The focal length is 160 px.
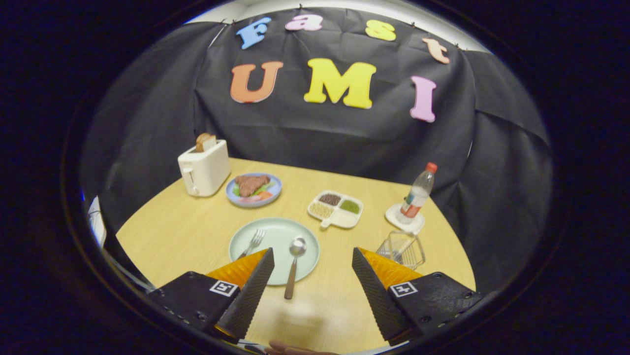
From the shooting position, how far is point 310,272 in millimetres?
270

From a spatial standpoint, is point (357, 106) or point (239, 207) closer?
point (239, 207)

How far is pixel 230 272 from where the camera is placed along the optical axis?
0.260 ft

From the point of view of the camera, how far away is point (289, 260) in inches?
11.46

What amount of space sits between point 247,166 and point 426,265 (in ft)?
2.736

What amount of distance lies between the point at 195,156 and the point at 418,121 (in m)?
1.019

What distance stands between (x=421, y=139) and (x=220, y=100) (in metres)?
1.194

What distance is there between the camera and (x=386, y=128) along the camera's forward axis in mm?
739

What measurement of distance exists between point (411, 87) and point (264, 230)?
98.3 cm

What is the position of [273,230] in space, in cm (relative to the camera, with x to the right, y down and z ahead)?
(-11.3, 14.5, 36.4)

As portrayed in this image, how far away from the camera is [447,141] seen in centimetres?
68.9

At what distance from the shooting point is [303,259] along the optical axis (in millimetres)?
297

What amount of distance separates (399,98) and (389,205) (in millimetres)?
631

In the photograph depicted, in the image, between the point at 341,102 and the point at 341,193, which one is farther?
the point at 341,102

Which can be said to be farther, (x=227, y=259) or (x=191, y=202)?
(x=191, y=202)

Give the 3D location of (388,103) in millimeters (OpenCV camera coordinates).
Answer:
(356, -453, 669)

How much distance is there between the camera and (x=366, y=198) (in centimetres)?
56.3

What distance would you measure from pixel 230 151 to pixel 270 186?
1.724 feet

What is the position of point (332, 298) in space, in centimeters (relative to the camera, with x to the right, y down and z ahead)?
(2.4, 25.3, 21.3)

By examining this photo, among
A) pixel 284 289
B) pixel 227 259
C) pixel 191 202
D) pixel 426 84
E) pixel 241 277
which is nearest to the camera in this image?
pixel 241 277

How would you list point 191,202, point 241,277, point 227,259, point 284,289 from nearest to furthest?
1. point 241,277
2. point 284,289
3. point 227,259
4. point 191,202

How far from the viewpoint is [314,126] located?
2.543 ft

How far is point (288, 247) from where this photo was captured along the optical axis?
1.062ft
